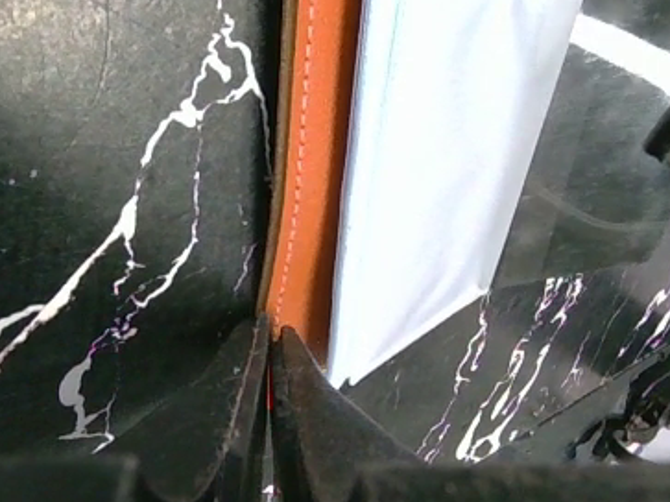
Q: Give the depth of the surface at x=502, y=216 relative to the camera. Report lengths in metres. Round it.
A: about 0.18 m
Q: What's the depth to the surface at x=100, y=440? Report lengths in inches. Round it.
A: about 5 in
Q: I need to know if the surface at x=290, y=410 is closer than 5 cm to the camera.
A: no
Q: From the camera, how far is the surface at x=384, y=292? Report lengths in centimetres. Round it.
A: about 16 cm
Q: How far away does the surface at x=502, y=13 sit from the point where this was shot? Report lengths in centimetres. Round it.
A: about 13 cm
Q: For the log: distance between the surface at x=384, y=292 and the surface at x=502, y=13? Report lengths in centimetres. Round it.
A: about 6 cm
